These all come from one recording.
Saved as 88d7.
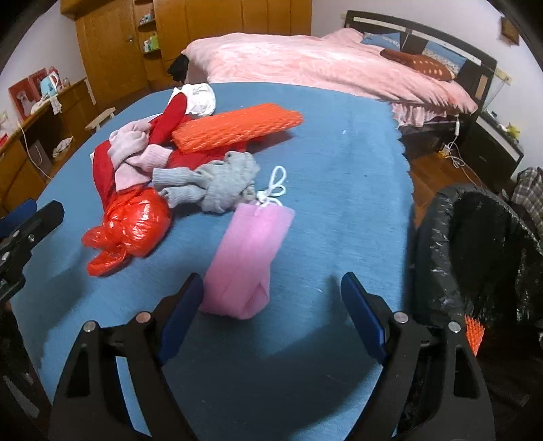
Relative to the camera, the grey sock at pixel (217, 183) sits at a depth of 14 cm.
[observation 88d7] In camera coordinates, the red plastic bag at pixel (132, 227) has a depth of 12 cm.
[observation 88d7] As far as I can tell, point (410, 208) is 17 cm from the camera.
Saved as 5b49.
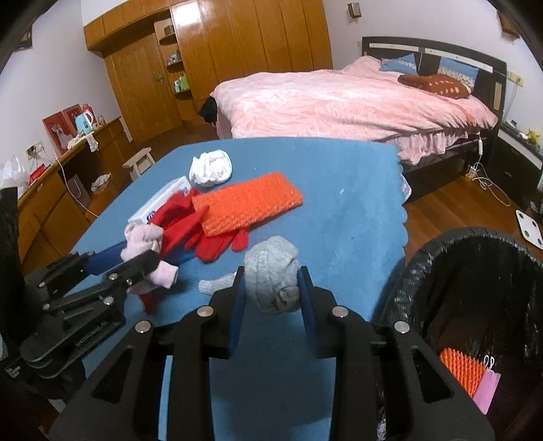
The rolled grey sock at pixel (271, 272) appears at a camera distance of 11 cm.
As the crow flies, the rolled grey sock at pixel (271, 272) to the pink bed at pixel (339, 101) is 71 cm.
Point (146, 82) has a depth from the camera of 235 cm.
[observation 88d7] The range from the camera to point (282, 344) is 11 cm.
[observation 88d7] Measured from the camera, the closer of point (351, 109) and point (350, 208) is point (350, 208).
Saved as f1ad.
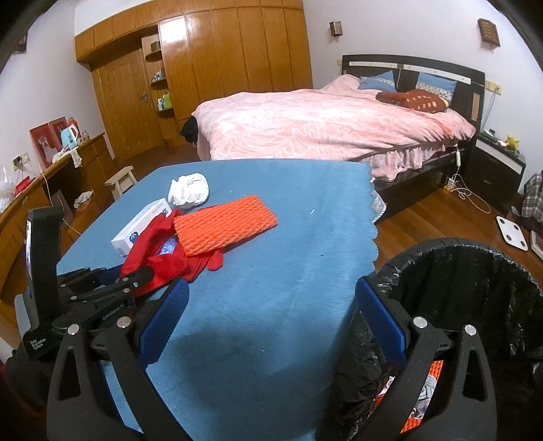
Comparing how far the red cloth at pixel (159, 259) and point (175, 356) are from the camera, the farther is the red cloth at pixel (159, 259).
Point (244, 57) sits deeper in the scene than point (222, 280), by 211 cm.
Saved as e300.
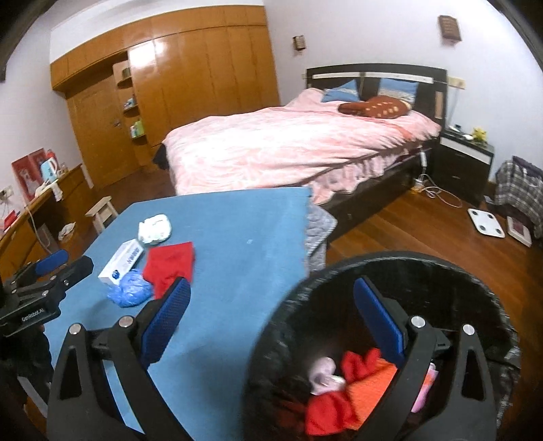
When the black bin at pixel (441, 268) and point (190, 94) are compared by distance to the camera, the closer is the black bin at pixel (441, 268).
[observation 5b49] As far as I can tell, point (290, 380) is 13 cm from the camera.
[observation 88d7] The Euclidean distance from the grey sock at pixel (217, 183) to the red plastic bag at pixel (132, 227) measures 7 cm.
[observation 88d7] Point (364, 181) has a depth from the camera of 18 cm.
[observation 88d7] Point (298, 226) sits 16 cm from the camera.
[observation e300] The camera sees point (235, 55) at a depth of 245 cm.
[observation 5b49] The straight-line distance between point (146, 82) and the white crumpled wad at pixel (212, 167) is 357 cm.
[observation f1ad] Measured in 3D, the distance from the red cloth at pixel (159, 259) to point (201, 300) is 7 cm.
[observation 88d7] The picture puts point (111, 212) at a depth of 12 cm.
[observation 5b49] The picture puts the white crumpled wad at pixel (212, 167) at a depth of 32 cm.
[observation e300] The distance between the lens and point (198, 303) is 27 cm.
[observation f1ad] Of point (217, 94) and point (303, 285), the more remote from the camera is point (217, 94).
